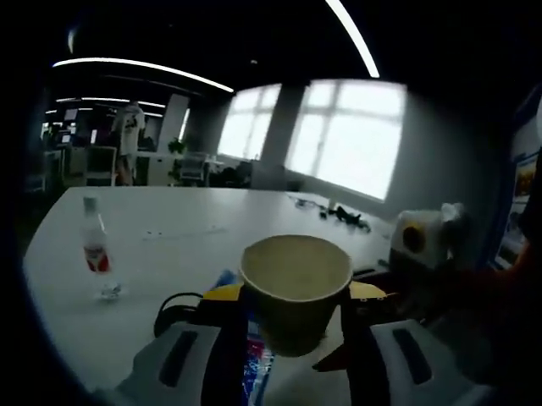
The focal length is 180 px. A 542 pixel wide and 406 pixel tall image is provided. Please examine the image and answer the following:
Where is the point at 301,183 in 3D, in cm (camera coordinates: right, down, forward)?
(20.2, -38.9, 281.9)

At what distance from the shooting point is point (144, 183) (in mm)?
2272

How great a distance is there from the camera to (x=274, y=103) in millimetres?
3087

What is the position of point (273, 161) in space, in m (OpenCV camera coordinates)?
(-0.269, -0.827, 3.110)

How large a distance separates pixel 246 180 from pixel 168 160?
1472 millimetres

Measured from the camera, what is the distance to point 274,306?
0.274 feet

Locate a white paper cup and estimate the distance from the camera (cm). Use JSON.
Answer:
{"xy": [295, 292], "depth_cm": 12.8}

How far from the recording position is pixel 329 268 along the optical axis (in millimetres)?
122

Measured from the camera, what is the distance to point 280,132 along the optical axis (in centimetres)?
300.3

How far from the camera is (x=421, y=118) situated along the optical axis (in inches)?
64.28

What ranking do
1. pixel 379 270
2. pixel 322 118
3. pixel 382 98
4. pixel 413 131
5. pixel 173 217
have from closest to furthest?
pixel 379 270
pixel 173 217
pixel 413 131
pixel 382 98
pixel 322 118

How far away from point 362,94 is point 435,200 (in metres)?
1.795

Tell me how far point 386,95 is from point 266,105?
2.333 metres

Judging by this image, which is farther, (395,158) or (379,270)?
(395,158)

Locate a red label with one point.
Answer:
[95,249]

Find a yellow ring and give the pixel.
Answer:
[419,237]

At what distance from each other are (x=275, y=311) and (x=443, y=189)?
2.374 meters

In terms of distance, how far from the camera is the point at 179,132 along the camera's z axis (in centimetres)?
431.5

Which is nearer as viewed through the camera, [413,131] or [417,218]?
[417,218]

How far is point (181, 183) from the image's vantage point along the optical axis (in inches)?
109.16
